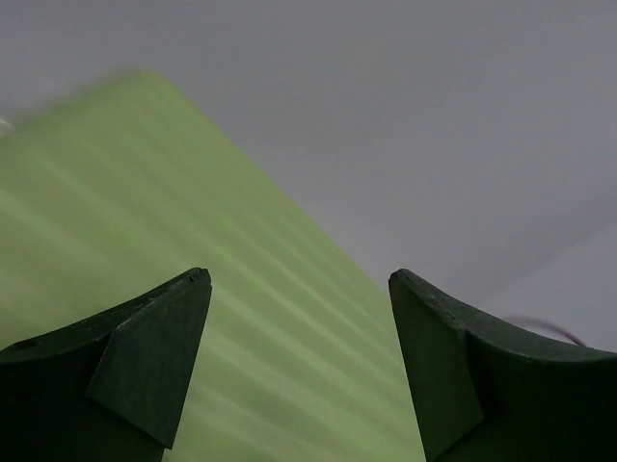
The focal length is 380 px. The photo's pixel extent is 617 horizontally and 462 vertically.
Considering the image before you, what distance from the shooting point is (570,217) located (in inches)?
30.92

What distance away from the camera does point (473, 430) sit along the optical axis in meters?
0.08

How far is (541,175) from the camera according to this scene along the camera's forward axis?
0.69m

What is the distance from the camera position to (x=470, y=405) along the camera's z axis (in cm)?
8.1

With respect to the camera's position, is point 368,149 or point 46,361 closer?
point 46,361

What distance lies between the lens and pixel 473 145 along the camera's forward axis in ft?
2.05

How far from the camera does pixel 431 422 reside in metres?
0.11

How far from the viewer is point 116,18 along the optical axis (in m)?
0.43

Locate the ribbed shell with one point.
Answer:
(193, 221)

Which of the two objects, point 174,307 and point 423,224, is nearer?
point 174,307

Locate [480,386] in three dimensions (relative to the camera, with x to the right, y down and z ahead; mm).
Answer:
(34, 30, 76)

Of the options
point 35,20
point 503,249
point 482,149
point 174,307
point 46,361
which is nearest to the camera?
point 46,361

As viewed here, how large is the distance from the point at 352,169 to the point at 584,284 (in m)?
0.61

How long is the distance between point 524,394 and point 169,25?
0.51 metres

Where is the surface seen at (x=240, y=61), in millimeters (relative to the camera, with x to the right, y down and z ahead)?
(-90, -225, 480)

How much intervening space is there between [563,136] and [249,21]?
54.2 centimetres

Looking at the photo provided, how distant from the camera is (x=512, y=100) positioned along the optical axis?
1.877 ft

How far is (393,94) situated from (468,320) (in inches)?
20.12
